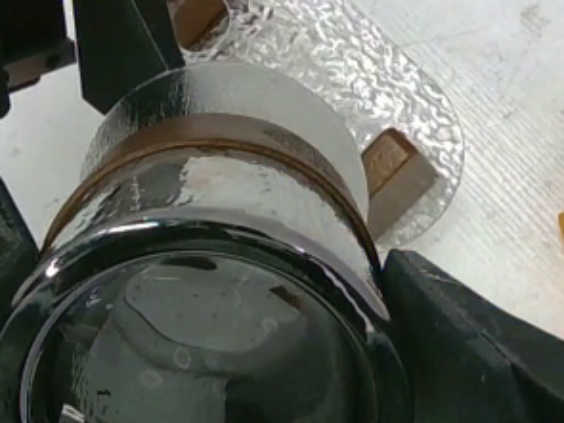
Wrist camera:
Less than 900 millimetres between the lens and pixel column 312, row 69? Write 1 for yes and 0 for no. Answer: 1
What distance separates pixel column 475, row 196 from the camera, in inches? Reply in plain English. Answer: Pixel column 475, row 196 sits 16.8 inches from the camera.
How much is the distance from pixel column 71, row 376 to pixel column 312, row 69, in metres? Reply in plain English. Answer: The direct distance between pixel column 71, row 376 and pixel column 312, row 69 works out to 0.372 metres.
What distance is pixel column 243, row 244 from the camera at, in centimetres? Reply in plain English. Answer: The estimated depth of pixel column 243, row 244 from the camera is 10.3 centimetres.
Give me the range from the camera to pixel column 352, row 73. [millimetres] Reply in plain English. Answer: Seen from the camera, pixel column 352, row 73 lies at a depth of 455 millimetres.
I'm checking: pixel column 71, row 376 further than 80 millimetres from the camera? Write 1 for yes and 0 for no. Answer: 1
